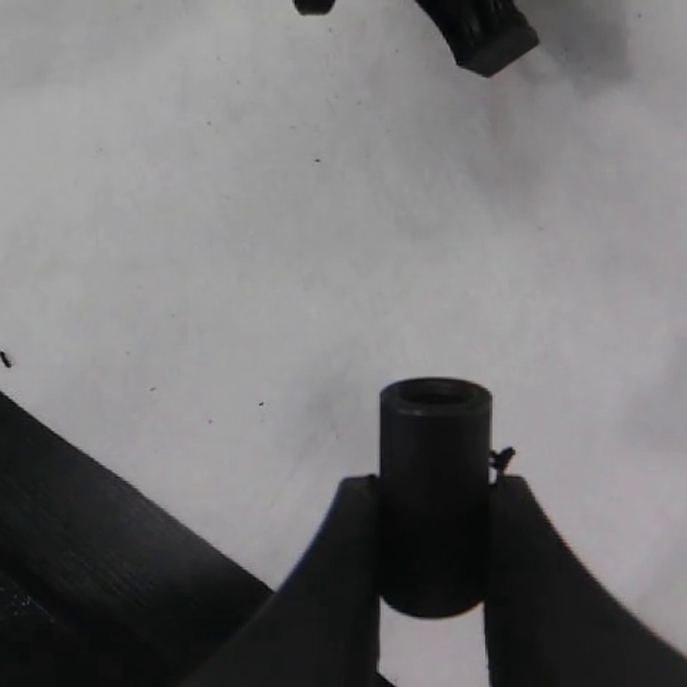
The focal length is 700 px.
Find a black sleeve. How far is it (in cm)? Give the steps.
Position in the image: (432, 430)
Opposite edges: (435, 378), (435, 617)
Span in the image = 617 − 378 = 239 px
True span ≈ 3.7 cm
Distance from the camera = focal length × true span / span in the image = 700 × 3.7 / 239 = 10.8 cm
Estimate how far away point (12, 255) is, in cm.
32.6
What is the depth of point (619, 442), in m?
0.29
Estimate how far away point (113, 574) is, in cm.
31.3
